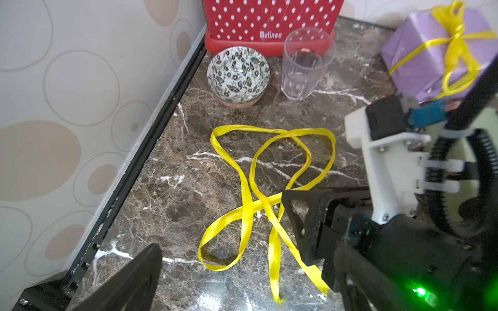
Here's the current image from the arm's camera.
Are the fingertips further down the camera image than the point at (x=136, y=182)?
yes

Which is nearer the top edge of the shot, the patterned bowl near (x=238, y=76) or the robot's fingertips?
the patterned bowl near (x=238, y=76)

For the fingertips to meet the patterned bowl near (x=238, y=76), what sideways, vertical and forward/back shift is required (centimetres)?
1.7 centimetres left, 6.3 centimetres up and 32.9 centimetres forward

